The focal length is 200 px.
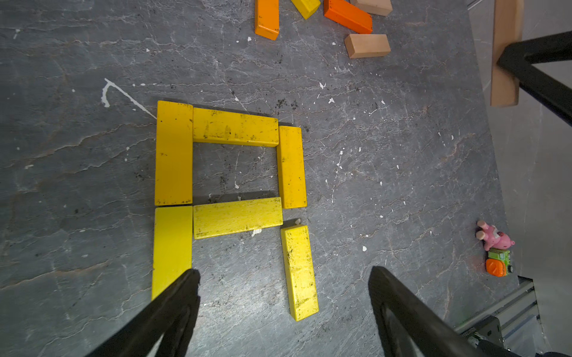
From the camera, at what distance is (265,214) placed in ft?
0.695

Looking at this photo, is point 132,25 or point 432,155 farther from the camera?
point 432,155

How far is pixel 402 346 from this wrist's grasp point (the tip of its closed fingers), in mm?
51

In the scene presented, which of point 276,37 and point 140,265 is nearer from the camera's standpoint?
point 140,265

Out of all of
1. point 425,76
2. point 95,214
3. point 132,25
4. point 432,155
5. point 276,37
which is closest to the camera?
point 95,214

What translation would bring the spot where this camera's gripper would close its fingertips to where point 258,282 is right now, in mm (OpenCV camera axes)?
(-28, 62, 118)

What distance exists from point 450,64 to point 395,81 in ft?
0.731

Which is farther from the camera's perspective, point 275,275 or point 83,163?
point 275,275

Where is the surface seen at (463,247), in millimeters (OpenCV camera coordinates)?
(345, 139, 384)

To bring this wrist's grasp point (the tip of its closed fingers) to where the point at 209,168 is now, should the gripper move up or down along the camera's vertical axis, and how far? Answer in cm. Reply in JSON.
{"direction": "up", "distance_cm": 5.3}

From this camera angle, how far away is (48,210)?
15.4 centimetres

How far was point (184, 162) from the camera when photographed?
0.185 m

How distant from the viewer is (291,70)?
10.61 inches

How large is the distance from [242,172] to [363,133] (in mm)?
198

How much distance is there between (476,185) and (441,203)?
14.5 centimetres

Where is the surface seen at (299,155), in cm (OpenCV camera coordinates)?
(1.8, -1.7, 23.9)

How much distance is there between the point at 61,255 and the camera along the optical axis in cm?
15.4

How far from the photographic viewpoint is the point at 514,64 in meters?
0.164

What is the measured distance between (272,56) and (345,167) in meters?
0.171

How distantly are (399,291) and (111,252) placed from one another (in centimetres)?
21.0

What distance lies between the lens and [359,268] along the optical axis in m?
0.272

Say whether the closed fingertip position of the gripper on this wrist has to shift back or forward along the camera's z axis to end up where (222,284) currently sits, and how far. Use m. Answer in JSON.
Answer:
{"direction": "forward", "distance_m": 0.103}

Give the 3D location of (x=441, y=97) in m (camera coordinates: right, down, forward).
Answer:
(0.337, -0.148, 0.428)

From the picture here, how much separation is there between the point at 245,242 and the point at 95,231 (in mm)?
126

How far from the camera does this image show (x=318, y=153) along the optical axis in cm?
26.9

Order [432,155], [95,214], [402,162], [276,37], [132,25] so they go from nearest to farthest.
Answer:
[95,214] → [132,25] → [276,37] → [402,162] → [432,155]

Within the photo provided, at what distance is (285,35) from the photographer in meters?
0.273
